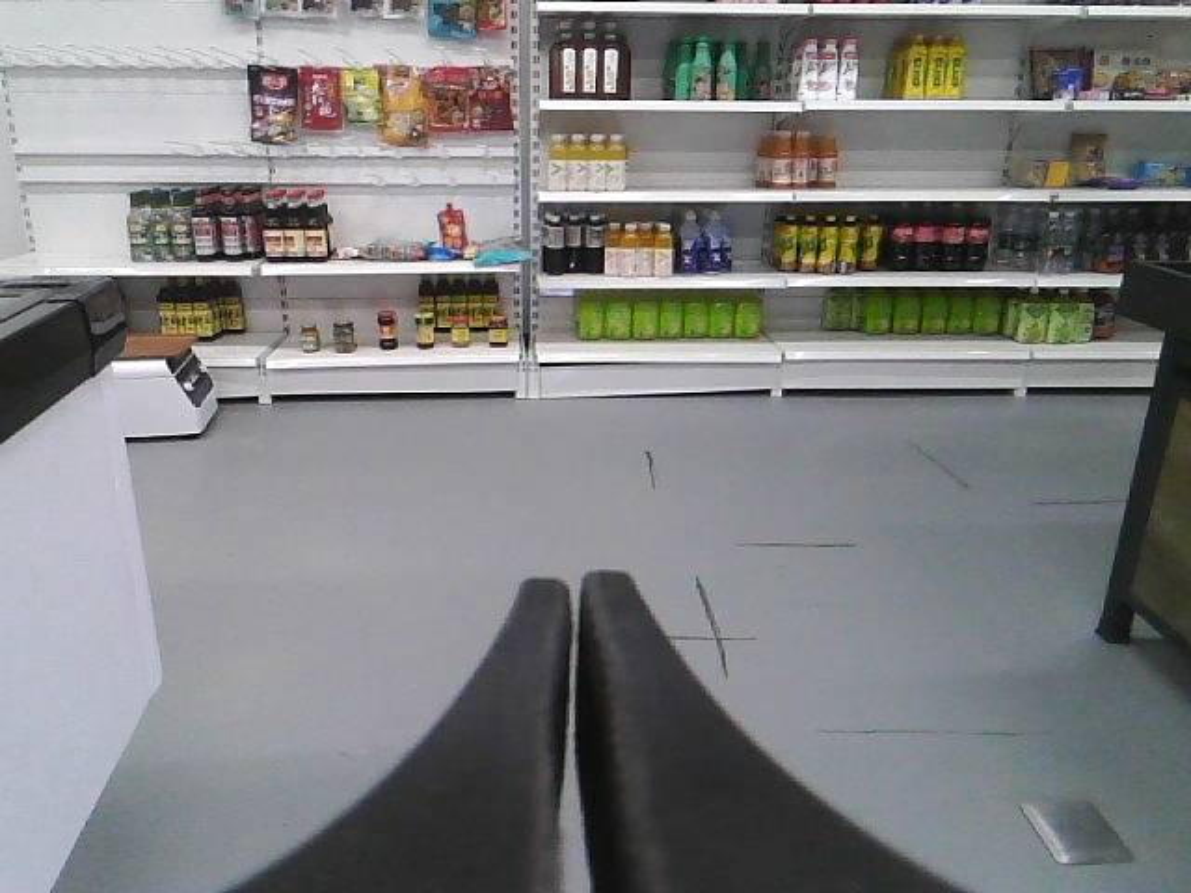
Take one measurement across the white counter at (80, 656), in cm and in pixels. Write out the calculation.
True span ≈ 43.9 cm
Edges: (80, 386), (80, 832)
Apparent span = 832 - 386 = 446 px
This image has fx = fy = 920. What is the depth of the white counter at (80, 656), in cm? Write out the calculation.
Distance = focal length × true span / apparent span = 920 × 43.9 / 446 = 90.6 cm
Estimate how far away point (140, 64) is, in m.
3.16
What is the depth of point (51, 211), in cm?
334.8
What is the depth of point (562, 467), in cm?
263.1
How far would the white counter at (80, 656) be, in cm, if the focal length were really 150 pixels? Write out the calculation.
Distance = focal length × true span / apparent span = 150 × 43.9 / 446 = 14.8 cm
